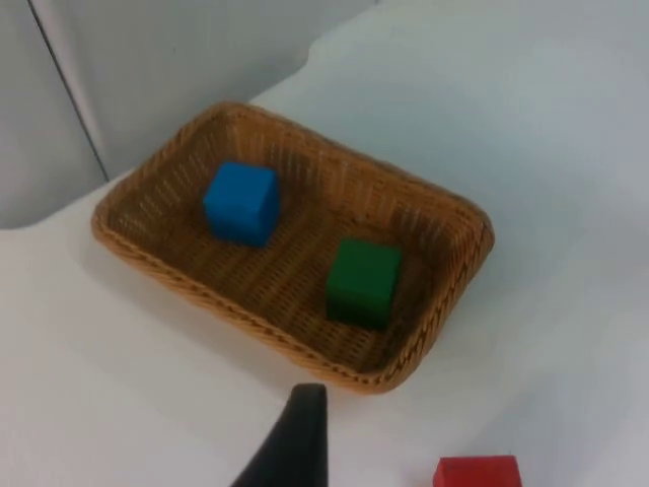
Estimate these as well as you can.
How far into the scene is the basket @ [446, 304], counting from the camera? No need to be exact. Spell it out.
Answer:
Forty-six centimetres
Given the surface at [228, 469] and the surface at [124, 91], return the one closer to the camera.
Answer:
The surface at [228, 469]
How far from the camera would you say the surface at [375, 61] is? No need to be exact. Spell it out.
Answer:
Seventy-four centimetres
How far away from the viewer does the surface at [338, 198] sit? No need to be exact. Spell it out.
Answer:
Fifty-eight centimetres
Say which is nearer to the lens: the surface at [129, 239] or the surface at [241, 467].
Answer:
The surface at [241, 467]
I'd like to know the distance between the basket @ [446, 304] and the surface at [443, 190]. No need to be exact. Spell it out.
Answer:
Eleven centimetres
Please estimate how far the surface at [124, 91] lies from the surface at [241, 467]. No need to be exact. Spell it out.
Answer:
Thirty-seven centimetres
